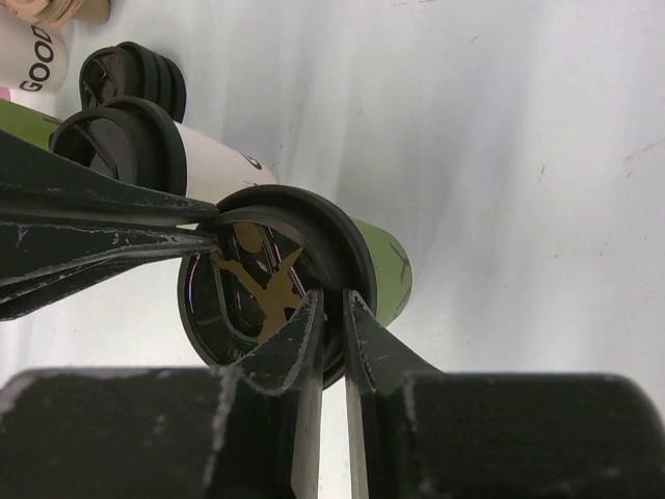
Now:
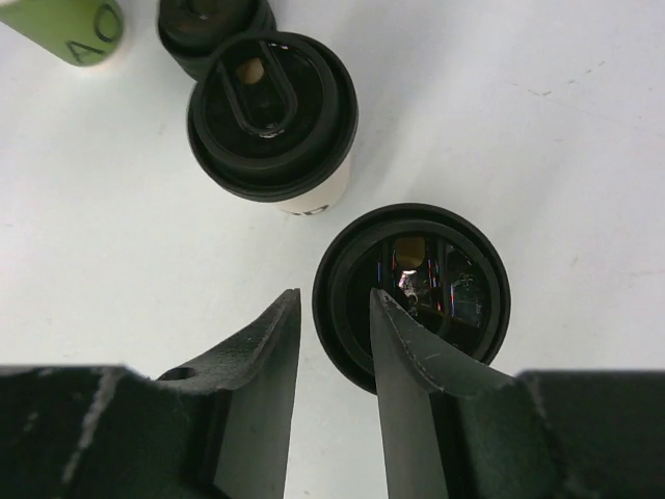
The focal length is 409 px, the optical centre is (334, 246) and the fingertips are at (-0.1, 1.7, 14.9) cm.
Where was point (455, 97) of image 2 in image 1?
[347, 52]
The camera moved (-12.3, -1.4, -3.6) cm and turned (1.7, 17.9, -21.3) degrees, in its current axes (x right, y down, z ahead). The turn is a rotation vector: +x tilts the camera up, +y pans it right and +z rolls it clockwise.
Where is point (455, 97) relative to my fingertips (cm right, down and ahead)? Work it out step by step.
Same point in image 1: (347, 52)
Lens distortion: small
Without the rotation = (347, 52) rotated by (-1.7, -17.9, 21.3) degrees = (289, 59)
Disparity in x = 289 - 455 = -166 px
Pixels from centre = 289 - 334 = -45 px
Depth = (focal length × move right - pixels from centre × move ahead) / disparity = (409 × (-12.3) - (-45) × (-3.6)) / (-166) = (-5030.7 - 162) / (-166) = -5192.7 / (-166) = 31.3 cm
Right of the camera = (x - centre x) × depth / focal length = (455 - 334) × 31.3 / 409 = 9.3 cm
Down from the camera = (y - centre y) × depth / focal length = (97 - 246) × 31.3 / 409 = -11.4 cm
From the fingertips = (right, down, depth) - fingertips = (9.3, -11.4, 31.3) - (-0.1, 1.7, 14.9) = (9.4, -13.1, 16.4) cm
Between the fingers? no
